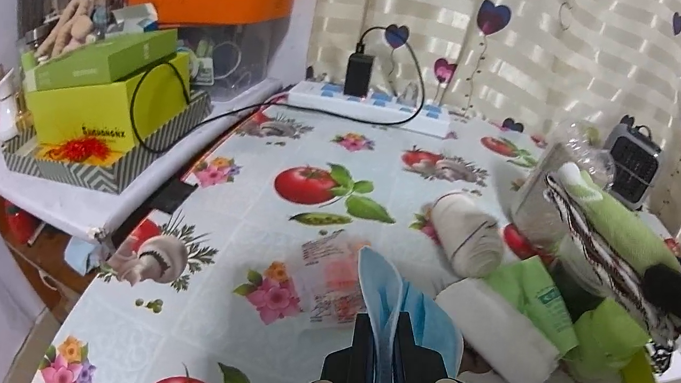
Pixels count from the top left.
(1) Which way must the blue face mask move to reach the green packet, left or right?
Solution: Right
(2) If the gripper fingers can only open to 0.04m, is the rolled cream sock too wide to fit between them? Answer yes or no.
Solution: Yes
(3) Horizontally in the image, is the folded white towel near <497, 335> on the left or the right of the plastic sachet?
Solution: Right
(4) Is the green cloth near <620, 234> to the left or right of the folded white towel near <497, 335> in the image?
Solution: Right
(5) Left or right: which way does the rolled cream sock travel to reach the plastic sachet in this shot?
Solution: Left
